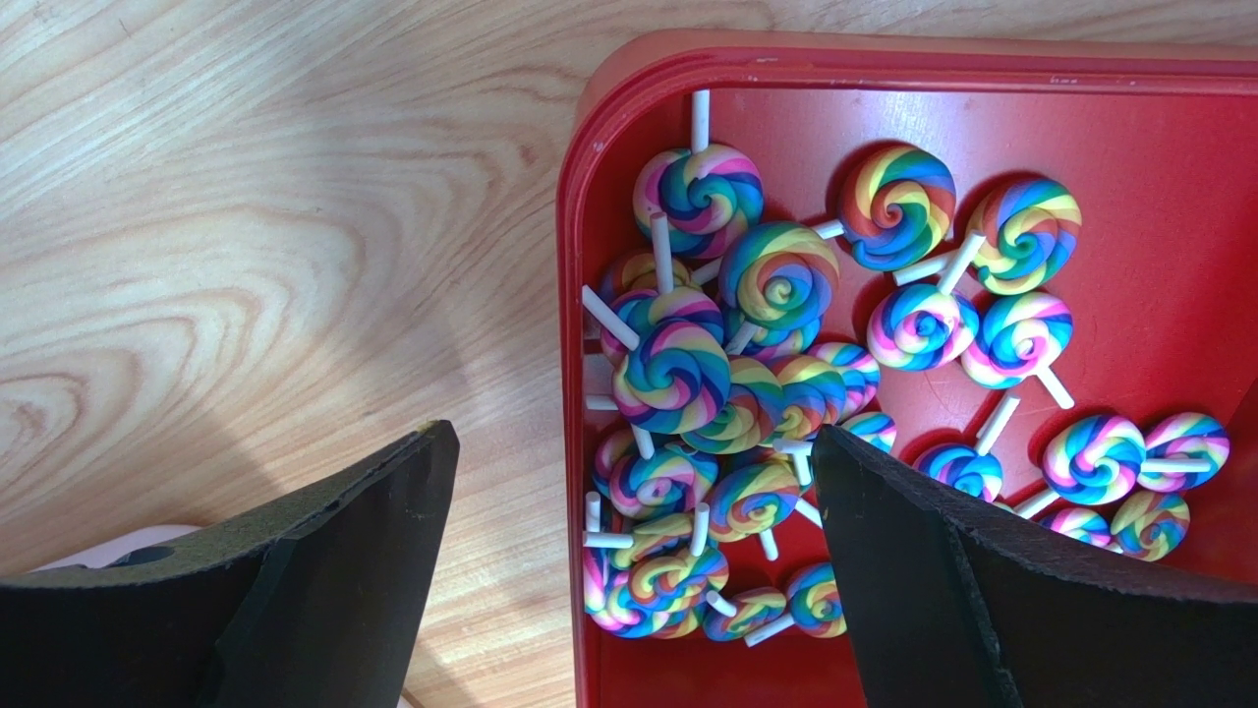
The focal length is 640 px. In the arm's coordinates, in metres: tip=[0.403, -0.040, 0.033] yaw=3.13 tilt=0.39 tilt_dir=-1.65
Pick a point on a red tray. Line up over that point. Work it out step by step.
Red tray: pixel (1120, 119)
Going straight down, the gripper lands at: (634, 430)
Error right in the picture: about 0.105 m
Error up in the picture: about 0.069 m
Picture right, in the arm's axes = (cos(yaw), sin(yaw)) = (cos(3.13), sin(3.13)) = (-1.000, 0.012)
Picture up, in the arm's axes = (-sin(yaw), cos(yaw)) = (-0.012, -1.000)
Move = error right * picture right + error up * picture up = 0.105 * (-1.000, 0.012) + 0.069 * (-0.012, -1.000) = (-0.106, -0.068) m
New position = tip + move = (0.403, -0.040) + (-0.106, -0.068) = (0.297, -0.108) m
Length of the move = sqrt((-0.106)^2 + (-0.068)^2) = 0.126 m
Lined up before moving (within 0.02 m)? 0.126 >= 0.02, so no
